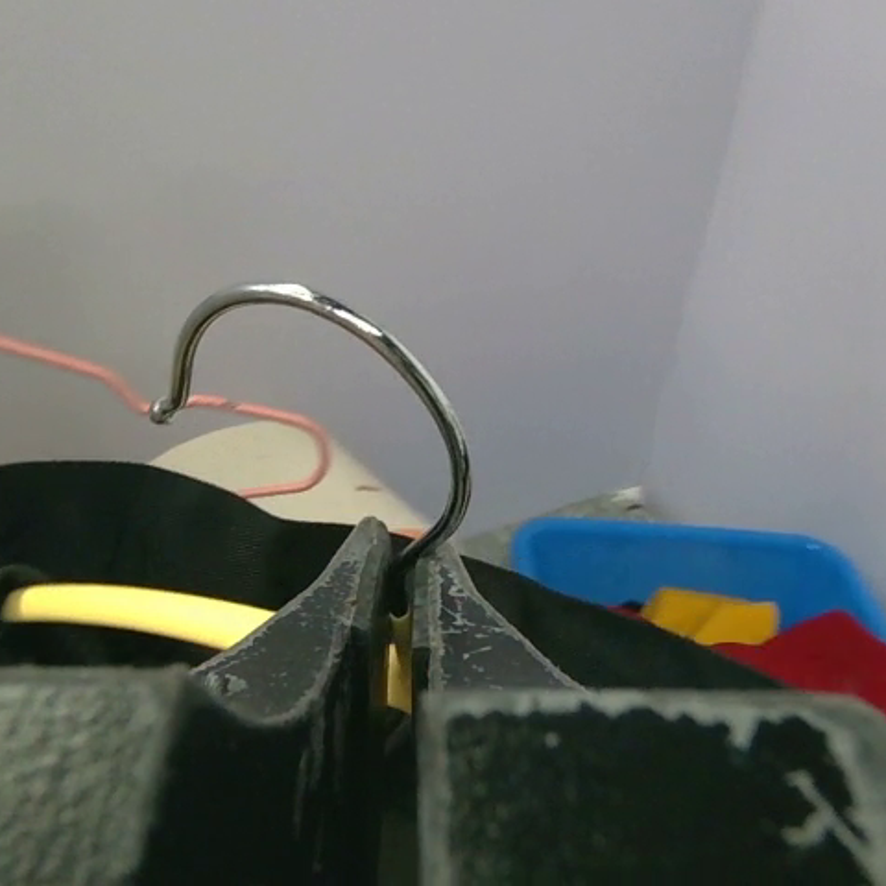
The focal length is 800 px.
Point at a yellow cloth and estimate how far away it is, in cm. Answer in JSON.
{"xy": [702, 617], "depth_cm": 67.2}
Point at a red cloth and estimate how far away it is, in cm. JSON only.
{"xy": [822, 656], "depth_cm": 61.9}
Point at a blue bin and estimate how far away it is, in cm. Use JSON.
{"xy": [604, 562], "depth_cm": 73.7}
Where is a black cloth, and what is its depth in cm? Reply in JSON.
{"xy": [78, 521], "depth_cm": 20.5}
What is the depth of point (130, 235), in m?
0.562
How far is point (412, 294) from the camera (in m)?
0.707
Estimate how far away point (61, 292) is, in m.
0.556
